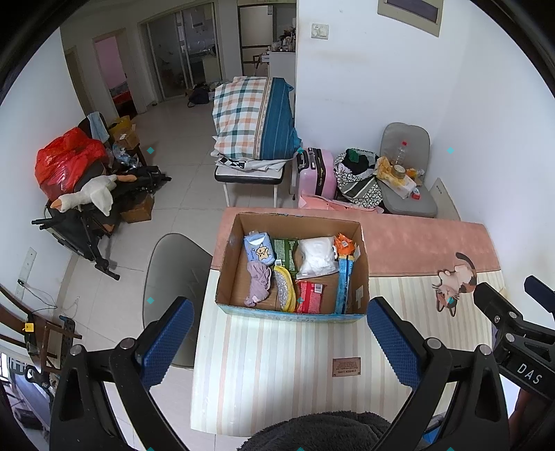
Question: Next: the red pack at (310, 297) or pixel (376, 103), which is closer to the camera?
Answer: red pack at (310, 297)

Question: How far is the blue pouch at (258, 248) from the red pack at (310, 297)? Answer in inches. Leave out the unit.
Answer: 7.8

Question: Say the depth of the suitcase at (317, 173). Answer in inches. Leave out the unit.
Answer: 46.9

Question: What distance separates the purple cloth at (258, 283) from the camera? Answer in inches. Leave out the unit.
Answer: 20.3

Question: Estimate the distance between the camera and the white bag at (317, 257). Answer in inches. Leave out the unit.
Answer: 21.7

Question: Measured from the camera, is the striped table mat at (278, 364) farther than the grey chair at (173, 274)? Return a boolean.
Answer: false

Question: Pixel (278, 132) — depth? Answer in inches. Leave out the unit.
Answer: 45.9

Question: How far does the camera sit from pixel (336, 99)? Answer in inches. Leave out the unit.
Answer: 41.4

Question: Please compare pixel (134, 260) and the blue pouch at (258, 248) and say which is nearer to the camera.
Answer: blue pouch at (258, 248)

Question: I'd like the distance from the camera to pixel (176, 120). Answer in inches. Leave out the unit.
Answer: 106.7

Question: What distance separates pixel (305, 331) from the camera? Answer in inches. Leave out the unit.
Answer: 19.8

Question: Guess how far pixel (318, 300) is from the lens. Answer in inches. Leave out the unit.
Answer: 19.8

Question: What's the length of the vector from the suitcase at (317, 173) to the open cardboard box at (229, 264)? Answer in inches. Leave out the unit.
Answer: 34.0

